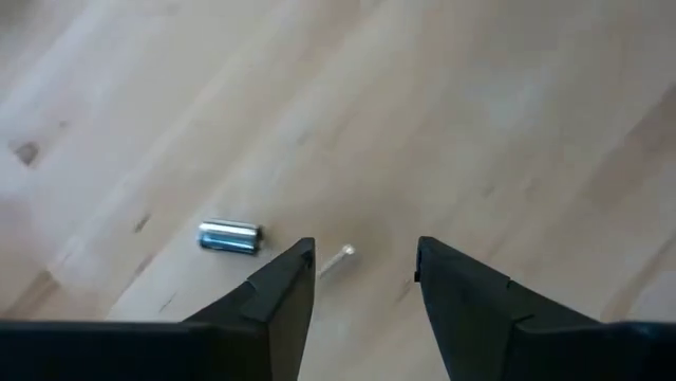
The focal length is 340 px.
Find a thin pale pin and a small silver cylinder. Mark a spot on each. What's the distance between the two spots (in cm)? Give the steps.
Thin pale pin: at (337, 259), depth ≈ 16.8 cm
Small silver cylinder: at (229, 237), depth ≈ 17.0 cm
Offset across the image ≈ 5.5 cm
Depth offset = 17.0 - 16.8 = 0.2 cm
Distance = sqrt(offset across the image^2 + depth offset^2) = sqrt(5.5^2 + 0.2^2) = 5.5 cm
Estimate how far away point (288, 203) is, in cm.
17.3
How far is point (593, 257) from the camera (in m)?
0.16
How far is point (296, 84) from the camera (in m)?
0.18
